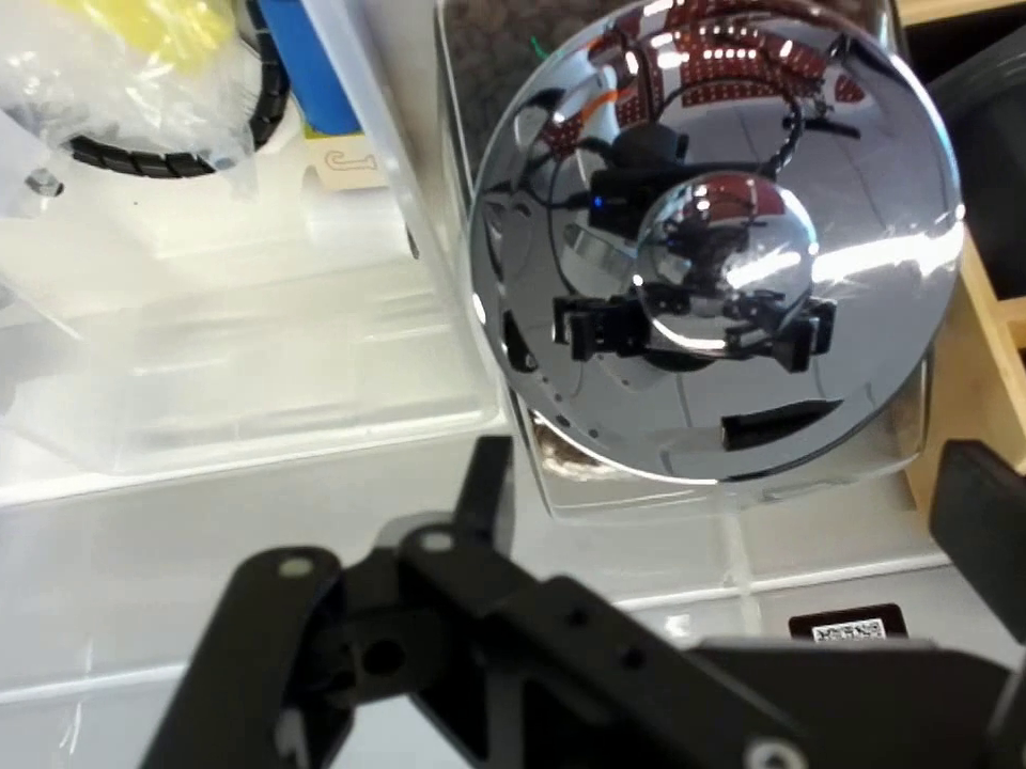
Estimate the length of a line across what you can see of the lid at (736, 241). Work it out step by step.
True size: about 12.8 cm
Endpoints: (469, 241), (962, 241)
Apparent size = 962 - 469 = 493 px
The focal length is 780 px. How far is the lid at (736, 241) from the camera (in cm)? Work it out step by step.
Distance = focal length * true size / apparent size = 780 * 12.8 / 493 = 20.3 cm
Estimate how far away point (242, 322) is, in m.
0.44
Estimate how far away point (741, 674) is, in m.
0.09
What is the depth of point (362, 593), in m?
0.11
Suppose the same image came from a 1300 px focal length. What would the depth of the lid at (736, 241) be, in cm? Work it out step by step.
Distance = focal length * true size / apparent size = 1300 * 12.8 / 493 = 33.8 cm
